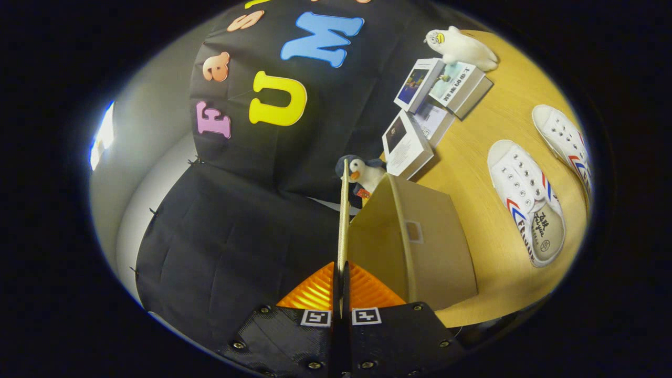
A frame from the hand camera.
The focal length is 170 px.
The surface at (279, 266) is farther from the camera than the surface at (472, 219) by 0.522m.
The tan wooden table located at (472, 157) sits 0.285m from the camera.
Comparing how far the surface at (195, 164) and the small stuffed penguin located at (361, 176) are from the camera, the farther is the surface at (195, 164).
